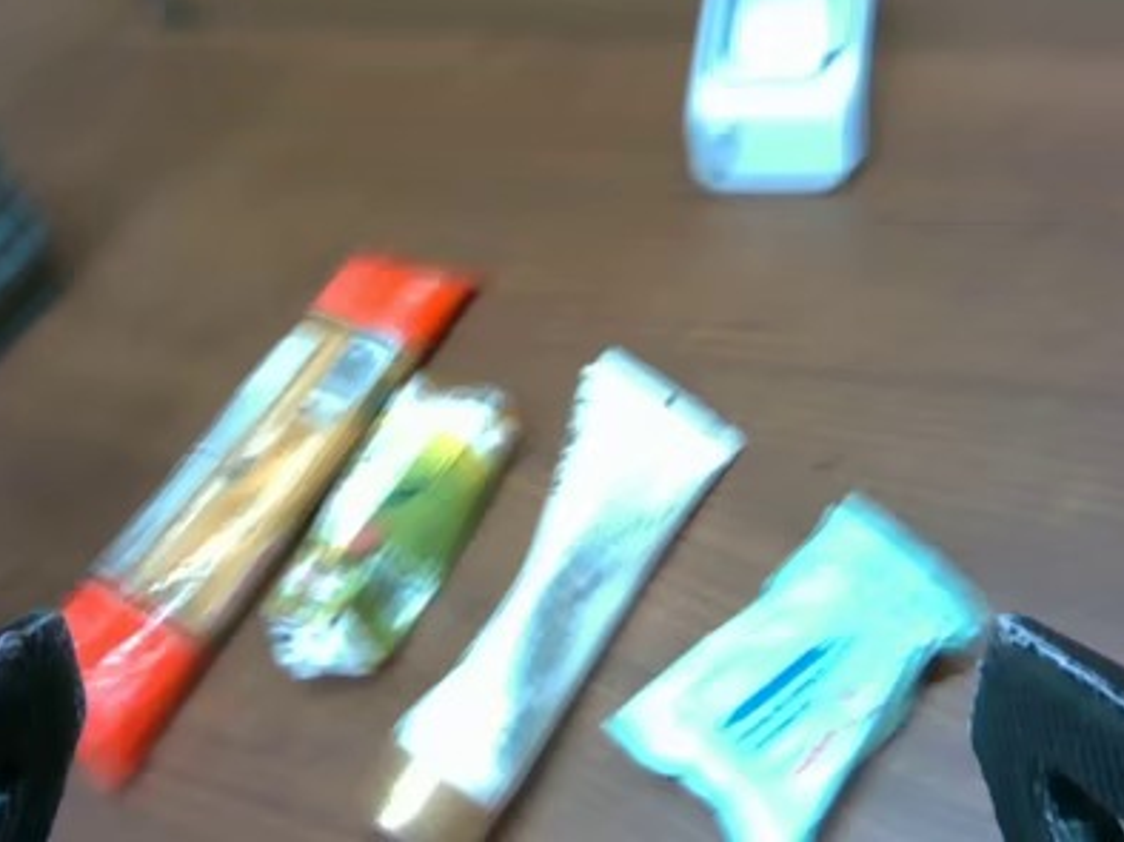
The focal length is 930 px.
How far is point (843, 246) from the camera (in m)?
0.501
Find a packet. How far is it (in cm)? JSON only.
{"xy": [768, 712], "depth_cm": 32.4}
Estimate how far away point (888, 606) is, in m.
0.336
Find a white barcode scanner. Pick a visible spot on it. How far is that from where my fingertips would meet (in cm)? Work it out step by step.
Where the fingertips would meet: pixel (520, 664), depth ≈ 9.5 cm
White barcode scanner: pixel (780, 72), depth ≈ 51.3 cm
Ahead = object depth − fingertip depth = 51.3 − 9.5 = 41.8 cm
Right of the fingertips ≈ 14.4 cm
Down from the fingertips ≈ -17.5 cm
Straight-line distance = √(ahead² + right² + down²) = √(41.8² + 14.4² + (-17.5)²) = 47.5 cm
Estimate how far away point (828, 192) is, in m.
0.532
